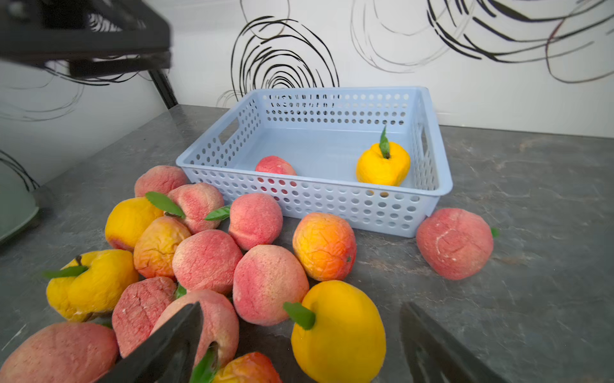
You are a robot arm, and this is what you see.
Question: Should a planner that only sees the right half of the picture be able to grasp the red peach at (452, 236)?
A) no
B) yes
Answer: B)

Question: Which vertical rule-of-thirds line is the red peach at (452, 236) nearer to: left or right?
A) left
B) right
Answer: B)

